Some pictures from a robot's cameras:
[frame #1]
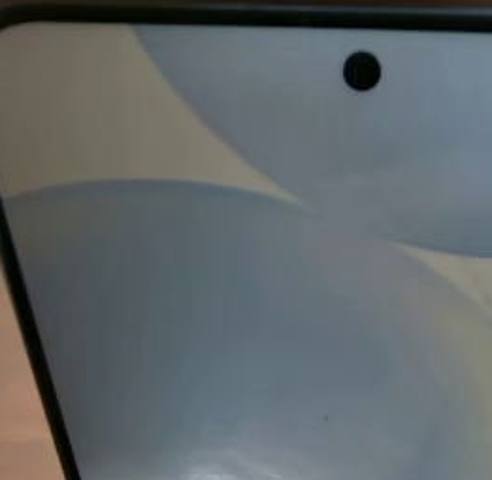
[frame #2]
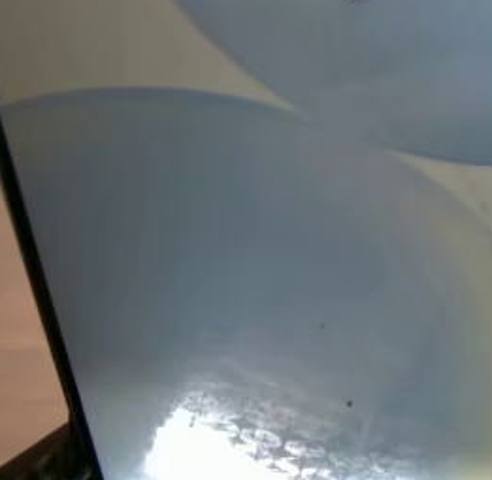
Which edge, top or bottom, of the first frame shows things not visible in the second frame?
top

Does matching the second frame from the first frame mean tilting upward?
no

